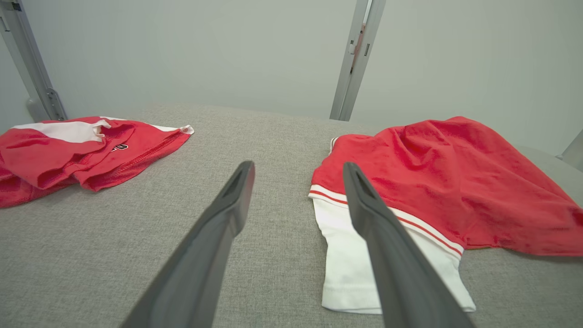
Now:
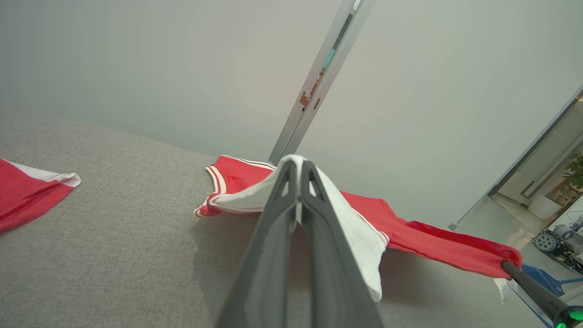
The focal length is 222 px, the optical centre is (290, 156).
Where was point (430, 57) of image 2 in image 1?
out of view
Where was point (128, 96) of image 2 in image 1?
[205, 86]
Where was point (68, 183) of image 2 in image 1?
[186, 132]
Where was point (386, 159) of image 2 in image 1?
[458, 92]
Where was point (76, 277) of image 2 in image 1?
[207, 178]
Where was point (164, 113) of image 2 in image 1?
[234, 94]
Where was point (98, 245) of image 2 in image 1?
[215, 162]
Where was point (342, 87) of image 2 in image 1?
[392, 24]
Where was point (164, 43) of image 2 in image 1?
[222, 32]
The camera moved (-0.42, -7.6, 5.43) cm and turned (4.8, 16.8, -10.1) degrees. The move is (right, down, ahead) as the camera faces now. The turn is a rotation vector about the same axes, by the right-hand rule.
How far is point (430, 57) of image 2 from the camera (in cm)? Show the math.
Match in image 1: out of view, so can't triangulate
Depth ~ 67.7 cm
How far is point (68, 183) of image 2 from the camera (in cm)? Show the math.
Match in image 1: (186, 132)
Lens distortion: too large to triangulate
Depth ~ 22.8 cm
